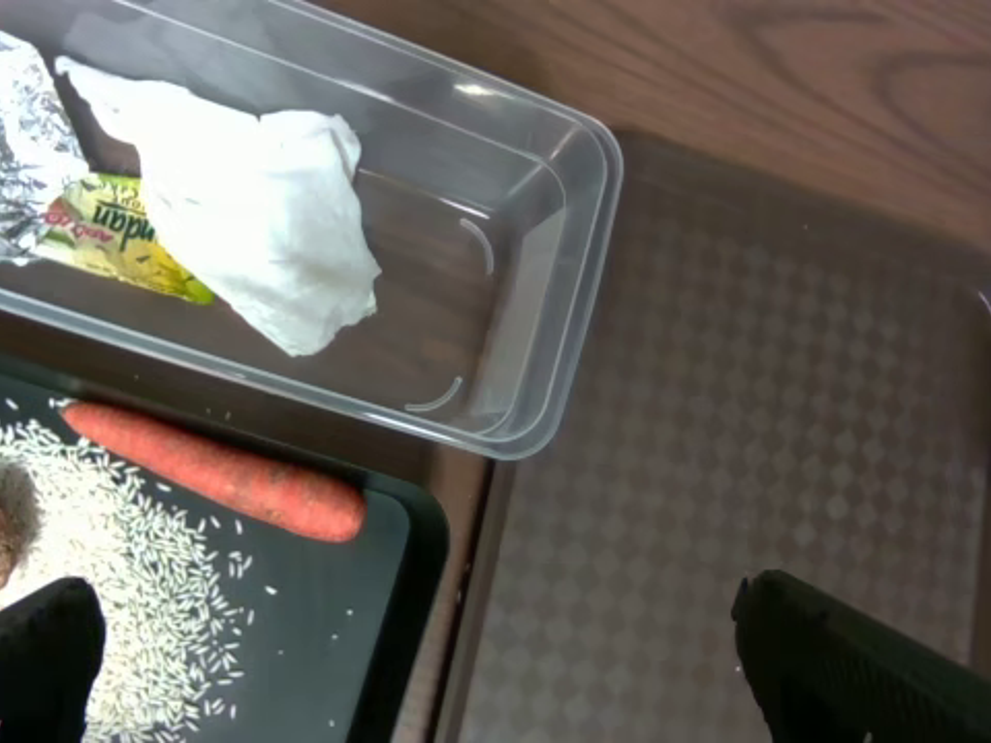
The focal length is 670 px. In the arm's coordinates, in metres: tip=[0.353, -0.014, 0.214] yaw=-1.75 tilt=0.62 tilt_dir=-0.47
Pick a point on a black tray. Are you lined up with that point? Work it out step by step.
Black tray: pixel (327, 653)
Where the gripper would land if lowered vertically: (327, 510)
Gap right in the picture ≈ 0.003 m
Gap up in the picture ≈ -0.067 m
Picture right, in the arm's axes = (cos(yaw), sin(yaw)) = (cos(-1.75), sin(-1.75)) = (-0.178, -0.984)
Picture up, in the arm's axes = (-sin(yaw), cos(yaw)) = (0.984, -0.178)
Move = gap right × picture right + gap up × picture up = 0.003 × (-0.178, -0.984) + (-0.067) × (0.984, -0.178) = (-0.066, 0.009) m
Target = tip + move = (0.353, -0.014) + (-0.066, 0.009) = (0.287, -0.005) m
Length of the move = √((-0.066)² + 0.009²) = 0.067 m
Lined up (within 0.02 m)? 0.067 ≥ 0.02, so no
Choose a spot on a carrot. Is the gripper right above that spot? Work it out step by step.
Carrot: pixel (281, 494)
Where the gripper would land if lowered vertically: (327, 510)
Gap right in the picture ≈ -0.019 m
Gap up in the picture ≈ 0.007 m
Picture right, in the arm's axes = (cos(yaw), sin(yaw)) = (cos(-1.75), sin(-1.75)) = (-0.178, -0.984)
Picture up, in the arm's axes = (-sin(yaw), cos(yaw)) = (0.984, -0.178)
Move = gap right × picture right + gap up × picture up = -0.019 × (-0.178, -0.984) + 0.007 × (0.984, -0.178) = (0.010, 0.017) m
Target = tip + move = (0.353, -0.014) + (0.010, 0.017) = (0.363, 0.003) m
Length of the move = √(0.010² + 0.017²) = 0.01972 m
Lined up (within 0.02 m)? 0.01972 < 0.02, so yes
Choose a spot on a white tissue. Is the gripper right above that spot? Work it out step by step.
White tissue: pixel (254, 209)
Where the gripper would land if lowered vertically: (327, 510)
Gap right in the picture ≈ -0.035 m
Gap up in the picture ≈ 0.128 m
Picture right, in the arm's axes = (cos(yaw), sin(yaw)) = (cos(-1.75), sin(-1.75)) = (-0.178, -0.984)
Picture up, in the arm's axes = (-sin(yaw), cos(yaw)) = (0.984, -0.178)
Move = gap right × picture right + gap up × picture up = -0.035 × (-0.178, -0.984) + 0.128 × (0.984, -0.178) = (0.132, 0.012) m
Target = tip + move = (0.353, -0.014) + (0.132, 0.012) = (0.485, -0.002) m
Length of the move = √(0.132² + 0.012²) = 0.133 m
Lined up (within 0.02 m)? 0.133 ≥ 0.02, so no
